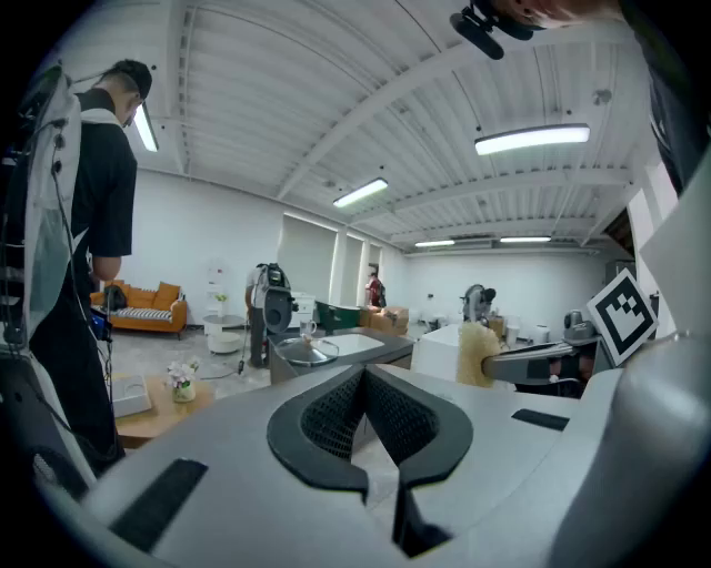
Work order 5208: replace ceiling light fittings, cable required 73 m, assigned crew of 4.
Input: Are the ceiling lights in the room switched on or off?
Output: The ceiling lights are switched on.
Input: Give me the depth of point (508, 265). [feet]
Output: 12.6
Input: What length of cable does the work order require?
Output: 73 m
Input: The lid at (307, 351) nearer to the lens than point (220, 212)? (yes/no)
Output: yes
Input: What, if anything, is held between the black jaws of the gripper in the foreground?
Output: The gripper is not holding anything between its jaws.
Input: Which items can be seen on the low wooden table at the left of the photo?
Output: A small vase of flowers and a pale, flat, box-like object are on the table.
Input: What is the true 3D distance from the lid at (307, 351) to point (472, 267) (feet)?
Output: 17.2
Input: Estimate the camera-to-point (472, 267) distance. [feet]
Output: 14.8
